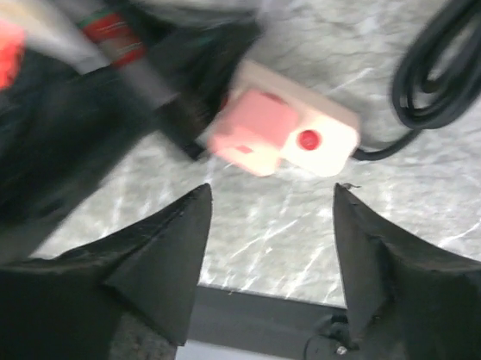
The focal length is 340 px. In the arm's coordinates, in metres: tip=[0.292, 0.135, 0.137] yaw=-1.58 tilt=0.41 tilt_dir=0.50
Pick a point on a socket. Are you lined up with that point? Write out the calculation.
Socket: pixel (325, 139)
Spot straight below the gripper: (308, 105)
Error right in the image ~ 0.014 m
Error up in the image ~ -0.023 m
Image right, in the arm's axes = (cos(yaw), sin(yaw)) = (cos(-1.58), sin(-1.58)) = (-0.009, -1.000)
Image up, in the arm's axes = (-sin(yaw), cos(yaw)) = (1.000, -0.009)
Move = error right * image right + error up * image up = 0.014 * (-0.009, -1.000) + (-0.023) * (1.000, -0.009) = (-0.023, -0.014) m
New position = tip + move = (0.292, 0.135) + (-0.023, -0.014) = (0.269, 0.121) m
Length of the move = sqrt((-0.023)**2 + (-0.014)**2) = 0.027 m
Lined up (within 0.02 m)? 0.027 >= 0.02, so no
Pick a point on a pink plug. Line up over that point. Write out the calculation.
Pink plug: pixel (252, 128)
Spot straight below the gripper: (308, 105)
Error right in the image ~ -0.025 m
Error up in the image ~ 0.003 m
Image right, in the arm's axes = (cos(yaw), sin(yaw)) = (cos(-1.58), sin(-1.58)) = (-0.009, -1.000)
Image up, in the arm's axes = (-sin(yaw), cos(yaw)) = (1.000, -0.009)
Move = error right * image right + error up * image up = -0.025 * (-0.009, -1.000) + 0.003 * (1.000, -0.009) = (0.003, 0.025) m
New position = tip + move = (0.292, 0.135) + (0.003, 0.025) = (0.295, 0.160) m
Length of the move = sqrt(0.003**2 + 0.025**2) = 0.025 m
Lined up before the move (within 0.02 m)? 0.025 >= 0.02, so no
